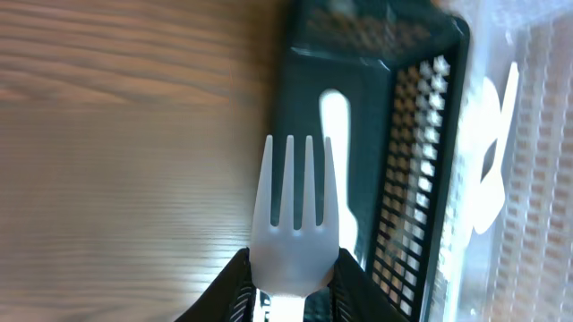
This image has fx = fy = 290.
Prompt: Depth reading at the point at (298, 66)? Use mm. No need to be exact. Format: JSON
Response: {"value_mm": 257}

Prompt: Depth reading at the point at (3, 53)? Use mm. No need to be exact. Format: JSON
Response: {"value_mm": 224}

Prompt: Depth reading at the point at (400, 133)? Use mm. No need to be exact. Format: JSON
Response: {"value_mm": 252}

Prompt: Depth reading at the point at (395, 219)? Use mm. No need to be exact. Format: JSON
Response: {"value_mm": 253}

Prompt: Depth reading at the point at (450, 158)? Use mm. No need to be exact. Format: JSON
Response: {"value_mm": 202}

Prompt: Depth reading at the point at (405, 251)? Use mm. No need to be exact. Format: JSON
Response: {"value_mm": 238}

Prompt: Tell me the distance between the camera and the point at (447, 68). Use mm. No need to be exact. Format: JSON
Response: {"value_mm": 201}

